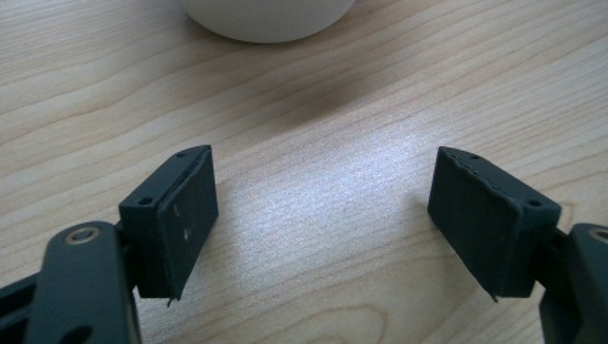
Input: Can you tell how far the spot at (395, 327) is from the camera? Round it.
Output: It's 0.09 meters away.
Input: Identify the one closer to the camera: the spot at (167, 70) or the spot at (179, 178).
Output: It's the spot at (179, 178).
Input: which is deeper the spot at (372, 270) or the spot at (63, 123)
Output: The farther one is the spot at (63, 123).
Input: What's the distance to the spot at (298, 156) from the camera position? Round it.
Output: Somewhere near 0.11 meters.
Input: How far is the spot at (72, 76) from where the picture was taken? Round it.
Output: The spot at (72, 76) sits about 0.13 meters away.
